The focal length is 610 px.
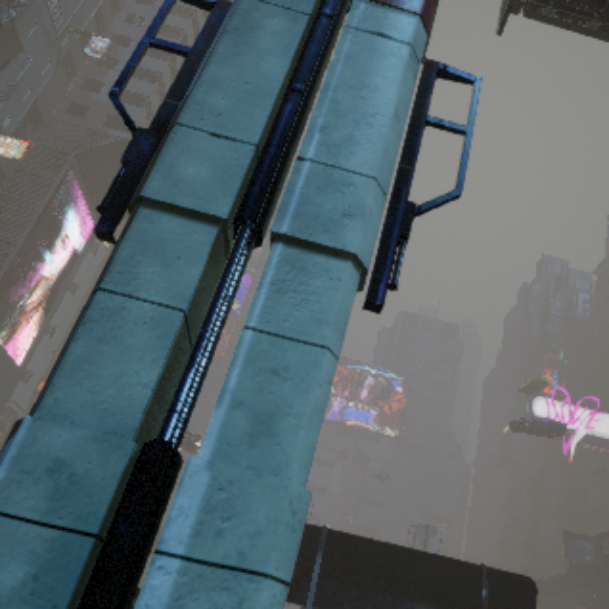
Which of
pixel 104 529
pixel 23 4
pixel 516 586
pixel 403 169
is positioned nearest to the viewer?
pixel 104 529

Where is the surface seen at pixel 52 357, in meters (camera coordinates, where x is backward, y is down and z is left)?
(-75.72, 6.55, 28.91)

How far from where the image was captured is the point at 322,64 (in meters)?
6.45

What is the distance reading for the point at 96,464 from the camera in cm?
431

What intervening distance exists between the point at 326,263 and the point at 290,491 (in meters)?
2.00

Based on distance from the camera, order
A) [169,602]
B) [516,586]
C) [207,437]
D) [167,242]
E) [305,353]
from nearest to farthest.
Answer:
[169,602] < [207,437] < [305,353] < [167,242] < [516,586]

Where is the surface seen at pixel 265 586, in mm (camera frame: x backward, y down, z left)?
(-3948, 1857, 242)

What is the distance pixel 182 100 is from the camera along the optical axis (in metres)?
6.36

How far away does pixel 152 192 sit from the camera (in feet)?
18.1

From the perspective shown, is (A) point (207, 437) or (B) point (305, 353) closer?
(A) point (207, 437)

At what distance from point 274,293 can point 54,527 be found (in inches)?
90.6

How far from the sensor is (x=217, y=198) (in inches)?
218

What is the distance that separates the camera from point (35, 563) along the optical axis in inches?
156

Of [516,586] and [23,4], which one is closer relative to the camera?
[516,586]

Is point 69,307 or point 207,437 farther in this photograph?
point 69,307

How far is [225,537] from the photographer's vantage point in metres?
4.10

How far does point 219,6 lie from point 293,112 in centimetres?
221

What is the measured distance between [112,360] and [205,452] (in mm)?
1011

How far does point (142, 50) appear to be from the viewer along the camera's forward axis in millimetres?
6904

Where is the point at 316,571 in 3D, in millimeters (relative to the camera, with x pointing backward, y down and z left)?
(-15327, 6879, -366)

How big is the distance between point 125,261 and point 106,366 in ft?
3.08

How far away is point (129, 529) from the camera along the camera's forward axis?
13.0 ft

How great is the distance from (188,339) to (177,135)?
191 centimetres
